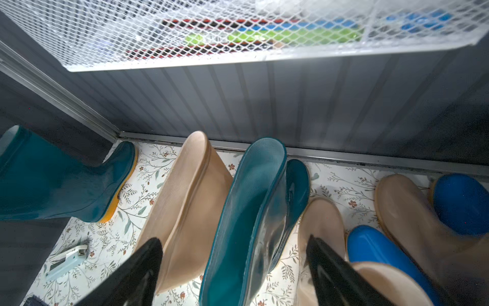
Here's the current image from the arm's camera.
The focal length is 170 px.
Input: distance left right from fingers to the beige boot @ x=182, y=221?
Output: Around 0.059 meters to the left.
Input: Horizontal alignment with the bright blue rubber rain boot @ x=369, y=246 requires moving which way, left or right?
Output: My answer: right.
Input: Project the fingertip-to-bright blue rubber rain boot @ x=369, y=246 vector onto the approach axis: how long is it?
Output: 0.137 meters more.
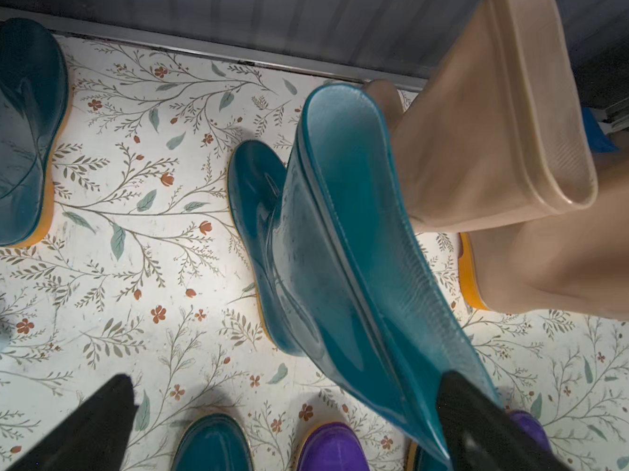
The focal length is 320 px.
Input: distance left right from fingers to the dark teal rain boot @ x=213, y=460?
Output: Around 0.064 meters to the left.
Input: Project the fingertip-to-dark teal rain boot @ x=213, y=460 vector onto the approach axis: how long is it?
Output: 0.099 meters more.
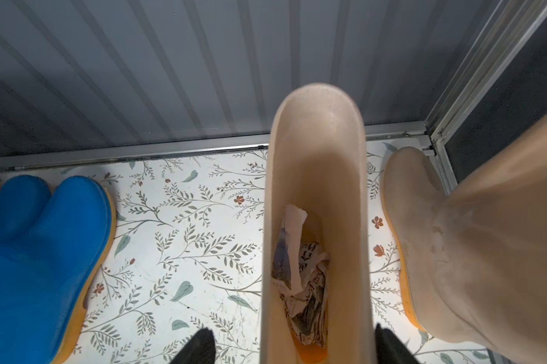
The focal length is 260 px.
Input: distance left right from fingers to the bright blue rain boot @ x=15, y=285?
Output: Around 0.289 meters to the left.
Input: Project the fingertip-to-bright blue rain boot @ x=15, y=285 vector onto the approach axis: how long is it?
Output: 0.132 meters more.
